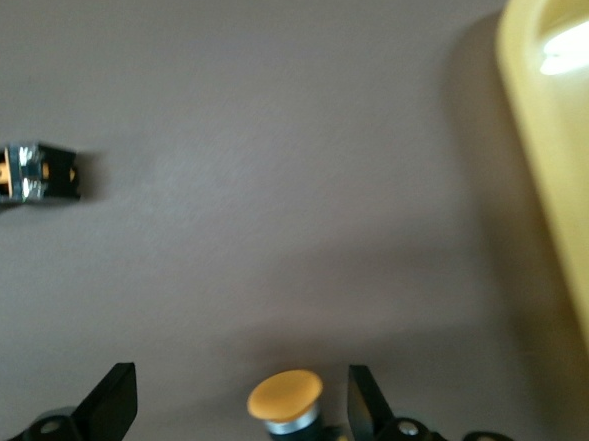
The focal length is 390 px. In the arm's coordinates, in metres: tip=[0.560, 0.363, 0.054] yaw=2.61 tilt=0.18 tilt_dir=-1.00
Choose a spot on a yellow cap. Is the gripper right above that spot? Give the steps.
Yellow cap: at (286, 395)
Where the gripper would land: (267, 338)
Error right in the image ≈ 0.013 m
Error up in the image ≈ -0.024 m
Image right, in the arm's axes = (cos(yaw), sin(yaw)) = (cos(2.61), sin(2.61)) = (-0.862, 0.507)
Image up, in the arm's axes = (-sin(yaw), cos(yaw)) = (-0.507, -0.862)
Move = error right × image right + error up × image up = 0.013 × (-0.862, 0.507) + (-0.024) × (-0.507, -0.862) = (0.001, 0.027) m
New position = tip + move = (0.560, 0.363) + (0.001, 0.027) = (0.561, 0.390) m
Length of the move = √(0.001² + 0.027²) = 0.027 m
Lined up (within 0.02 m)? 0.027 ≥ 0.02, so no
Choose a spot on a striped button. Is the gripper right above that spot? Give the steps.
Striped button: at (9, 175)
Where the gripper would land: (267, 338)
Error right in the image ≈ -0.125 m
Error up in the image ≈ 0.091 m
Image right, in the arm's axes = (cos(yaw), sin(yaw)) = (cos(2.61), sin(2.61)) = (-0.862, 0.507)
Image up, in the arm's axes = (-sin(yaw), cos(yaw)) = (-0.507, -0.862)
Move = error right × image right + error up × image up = -0.125 × (-0.862, 0.507) + 0.091 × (-0.507, -0.862) = (0.062, -0.142) m
New position = tip + move = (0.560, 0.363) + (0.062, -0.142) = (0.622, 0.221) m
Length of the move = √(0.062² + (-0.142)²) = 0.155 m
Lined up (within 0.02 m)? 0.155 ≥ 0.02, so no
